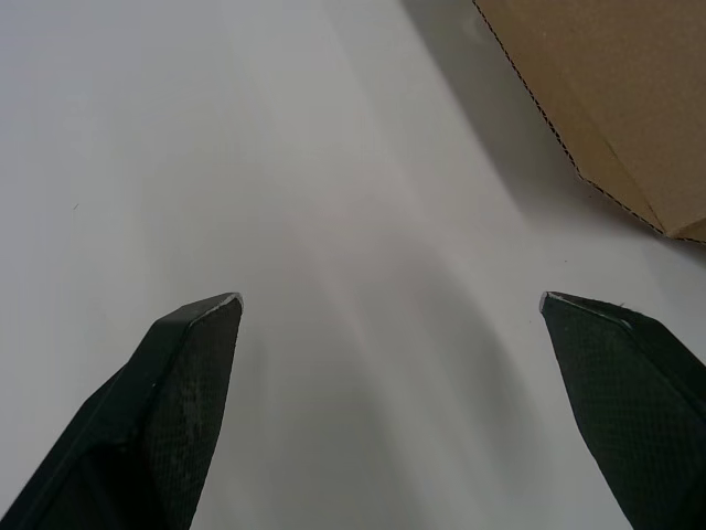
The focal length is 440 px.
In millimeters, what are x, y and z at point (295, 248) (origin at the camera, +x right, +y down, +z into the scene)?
(-20, -6, 146)

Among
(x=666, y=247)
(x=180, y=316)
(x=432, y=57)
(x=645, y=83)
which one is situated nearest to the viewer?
(x=180, y=316)

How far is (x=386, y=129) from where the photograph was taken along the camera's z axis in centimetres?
15.9

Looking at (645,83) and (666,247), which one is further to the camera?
(666,247)

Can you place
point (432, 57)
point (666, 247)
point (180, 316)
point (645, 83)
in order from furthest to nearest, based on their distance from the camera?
1. point (432, 57)
2. point (666, 247)
3. point (645, 83)
4. point (180, 316)

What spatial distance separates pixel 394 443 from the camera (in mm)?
127

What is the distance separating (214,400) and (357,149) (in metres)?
0.105

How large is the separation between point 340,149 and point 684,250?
0.387 ft

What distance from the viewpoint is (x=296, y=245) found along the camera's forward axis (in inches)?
5.75

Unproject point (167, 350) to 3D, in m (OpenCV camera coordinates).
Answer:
(-0.029, 0.013, 0.067)

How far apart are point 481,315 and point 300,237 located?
0.209 ft

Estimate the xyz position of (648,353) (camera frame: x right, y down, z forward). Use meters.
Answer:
(0.045, 0.013, 0.066)

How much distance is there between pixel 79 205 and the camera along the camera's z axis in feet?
0.489

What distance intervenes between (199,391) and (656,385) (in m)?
0.072

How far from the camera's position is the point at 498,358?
13.1 centimetres

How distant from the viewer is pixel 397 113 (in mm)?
161

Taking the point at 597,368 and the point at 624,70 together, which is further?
the point at 624,70

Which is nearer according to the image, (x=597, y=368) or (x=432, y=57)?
(x=597, y=368)

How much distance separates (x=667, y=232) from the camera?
117 mm

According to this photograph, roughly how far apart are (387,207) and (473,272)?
3.6cm

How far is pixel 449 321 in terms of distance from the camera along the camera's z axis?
13.6 cm

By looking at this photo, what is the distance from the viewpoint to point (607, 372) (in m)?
0.076

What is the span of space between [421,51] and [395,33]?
0.046ft
